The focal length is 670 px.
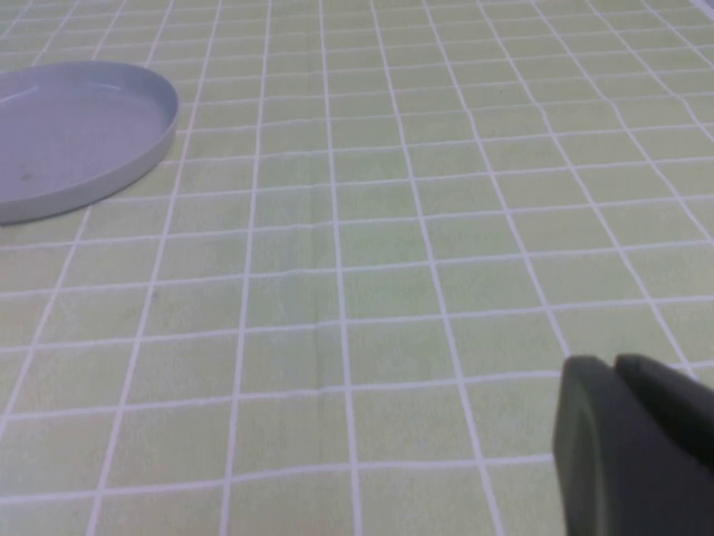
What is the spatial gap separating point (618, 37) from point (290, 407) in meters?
0.46

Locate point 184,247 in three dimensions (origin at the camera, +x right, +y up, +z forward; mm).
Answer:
(-97, 20, 387)

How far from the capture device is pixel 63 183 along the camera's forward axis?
1.440 feet

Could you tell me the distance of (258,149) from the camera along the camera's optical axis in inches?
18.35

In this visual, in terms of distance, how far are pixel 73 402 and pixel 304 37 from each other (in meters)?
0.41

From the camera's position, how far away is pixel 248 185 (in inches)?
17.02

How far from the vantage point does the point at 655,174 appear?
16.73 inches

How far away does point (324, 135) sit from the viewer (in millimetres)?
476

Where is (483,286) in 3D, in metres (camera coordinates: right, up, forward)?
(0.067, -0.002, 0.354)

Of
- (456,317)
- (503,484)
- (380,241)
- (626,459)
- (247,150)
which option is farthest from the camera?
(247,150)

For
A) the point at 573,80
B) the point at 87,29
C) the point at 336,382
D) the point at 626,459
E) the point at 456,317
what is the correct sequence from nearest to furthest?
the point at 626,459 < the point at 336,382 < the point at 456,317 < the point at 573,80 < the point at 87,29

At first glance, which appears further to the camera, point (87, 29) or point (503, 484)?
point (87, 29)

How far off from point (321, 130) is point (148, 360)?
0.748 feet

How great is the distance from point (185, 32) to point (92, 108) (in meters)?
0.15

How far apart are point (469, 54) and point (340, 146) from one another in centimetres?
17.6

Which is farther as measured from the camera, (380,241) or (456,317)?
(380,241)

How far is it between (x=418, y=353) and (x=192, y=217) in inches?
6.76

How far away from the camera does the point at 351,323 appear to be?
0.34 meters

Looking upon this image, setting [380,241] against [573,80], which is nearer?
[380,241]

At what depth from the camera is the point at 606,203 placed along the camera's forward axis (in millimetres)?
404

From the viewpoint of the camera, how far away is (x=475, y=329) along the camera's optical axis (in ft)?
1.08

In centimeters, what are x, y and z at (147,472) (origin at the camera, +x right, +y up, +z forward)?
(-8.4, -7.8, 27.8)

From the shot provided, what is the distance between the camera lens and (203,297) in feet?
1.17
